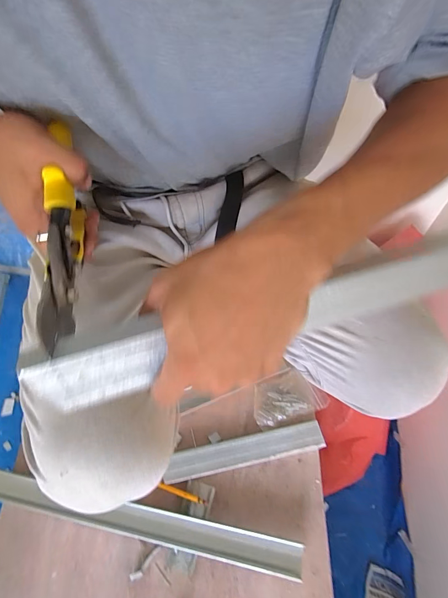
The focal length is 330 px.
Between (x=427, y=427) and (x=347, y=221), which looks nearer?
(x=347, y=221)

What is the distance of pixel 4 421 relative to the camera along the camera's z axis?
1359mm

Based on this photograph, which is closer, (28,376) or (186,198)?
(28,376)

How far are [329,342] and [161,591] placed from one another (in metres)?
0.516

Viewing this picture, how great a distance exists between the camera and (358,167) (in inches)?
8.25

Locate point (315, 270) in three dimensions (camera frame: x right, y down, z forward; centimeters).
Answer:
(5.3, -1.6, 19.8)

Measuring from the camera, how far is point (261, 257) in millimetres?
185

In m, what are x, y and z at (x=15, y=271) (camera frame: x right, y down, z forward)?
(-1.182, -0.145, 1.824)

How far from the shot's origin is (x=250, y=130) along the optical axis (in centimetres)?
32.4

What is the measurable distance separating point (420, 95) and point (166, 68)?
0.173 m

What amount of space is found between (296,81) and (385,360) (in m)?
0.252

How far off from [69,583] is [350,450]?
34.98 inches

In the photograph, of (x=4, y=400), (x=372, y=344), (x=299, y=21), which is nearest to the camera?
(x=299, y=21)

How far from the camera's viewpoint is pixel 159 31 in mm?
208

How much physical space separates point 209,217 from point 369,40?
0.803 ft

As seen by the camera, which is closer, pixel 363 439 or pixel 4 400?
pixel 363 439

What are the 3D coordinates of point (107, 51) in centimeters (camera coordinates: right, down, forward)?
(-7.7, -15.9, 22.4)

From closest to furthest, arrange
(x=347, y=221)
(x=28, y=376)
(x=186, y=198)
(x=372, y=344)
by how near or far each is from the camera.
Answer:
(x=28, y=376) → (x=347, y=221) → (x=372, y=344) → (x=186, y=198)

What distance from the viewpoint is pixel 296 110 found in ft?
0.995

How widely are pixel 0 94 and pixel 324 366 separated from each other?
38.4 cm

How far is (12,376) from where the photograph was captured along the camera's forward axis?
59.14 inches

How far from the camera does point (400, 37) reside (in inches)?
8.56

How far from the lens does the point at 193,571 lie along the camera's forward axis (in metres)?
0.525
